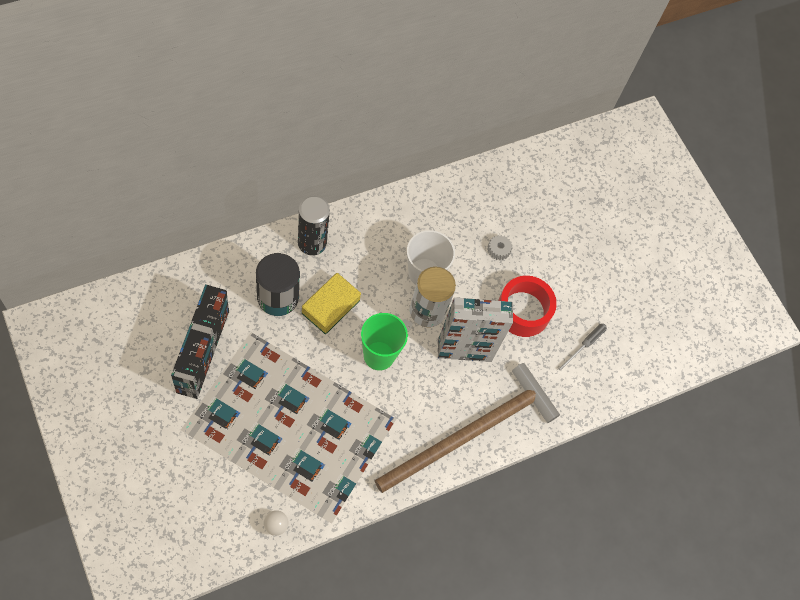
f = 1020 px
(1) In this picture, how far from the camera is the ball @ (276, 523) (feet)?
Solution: The ball @ (276, 523) appears at a camera distance of 5.3 feet.
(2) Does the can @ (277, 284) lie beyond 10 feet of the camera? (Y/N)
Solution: N
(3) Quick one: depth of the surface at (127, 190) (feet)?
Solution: The camera sees the surface at (127, 190) at a depth of 5.7 feet.
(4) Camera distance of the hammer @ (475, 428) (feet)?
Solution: Relative to the camera, the hammer @ (475, 428) sits at a depth of 5.7 feet.
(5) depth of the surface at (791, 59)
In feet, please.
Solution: The camera's distance to the surface at (791, 59) comes out to 9.9 feet.
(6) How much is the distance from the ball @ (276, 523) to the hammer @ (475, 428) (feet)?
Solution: The distance from the ball @ (276, 523) to the hammer @ (475, 428) is 1.2 feet.
